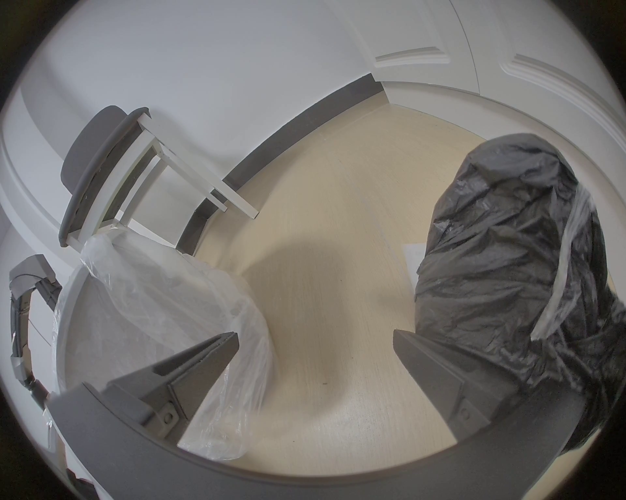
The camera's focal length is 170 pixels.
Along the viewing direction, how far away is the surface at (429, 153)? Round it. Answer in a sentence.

I'd estimate 24 cm.

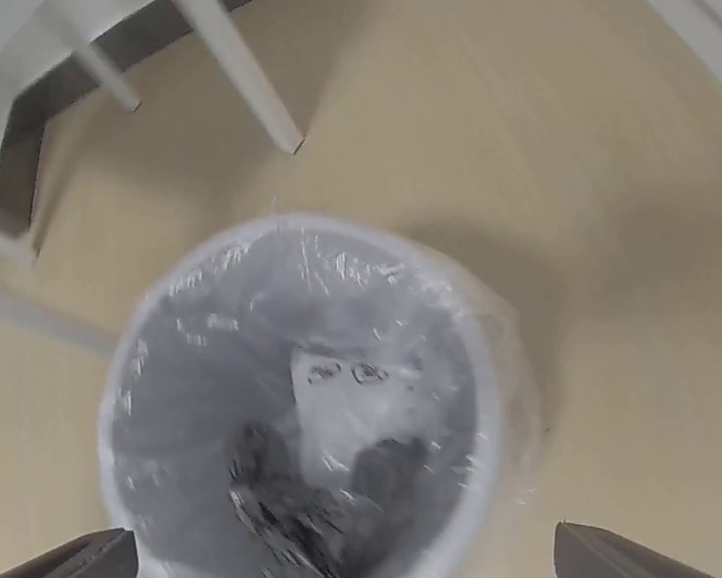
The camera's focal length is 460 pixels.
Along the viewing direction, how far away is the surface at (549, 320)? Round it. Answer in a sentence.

I'd estimate 44 cm.

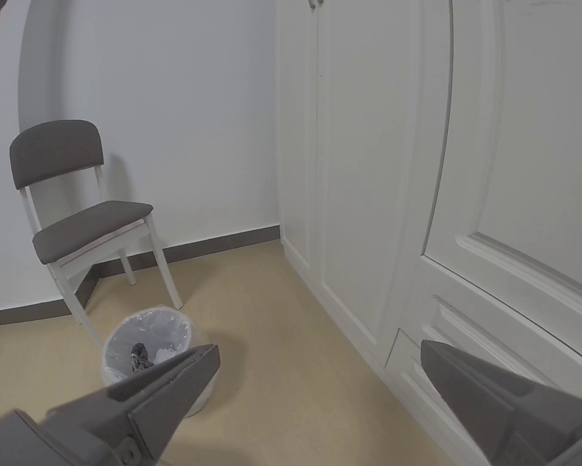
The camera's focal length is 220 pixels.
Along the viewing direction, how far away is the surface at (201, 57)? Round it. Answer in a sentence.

I'd estimate 84 cm.

